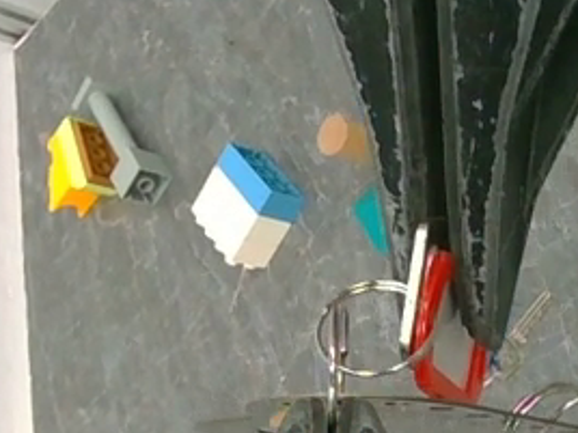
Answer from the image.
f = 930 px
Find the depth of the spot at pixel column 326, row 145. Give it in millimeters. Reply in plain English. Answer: It's about 550mm away.
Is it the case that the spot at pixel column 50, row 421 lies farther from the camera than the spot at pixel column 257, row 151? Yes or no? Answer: Yes
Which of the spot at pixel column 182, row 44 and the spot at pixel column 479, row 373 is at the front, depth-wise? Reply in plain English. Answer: The spot at pixel column 479, row 373 is closer.
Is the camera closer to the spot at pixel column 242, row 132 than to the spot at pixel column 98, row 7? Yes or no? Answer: Yes
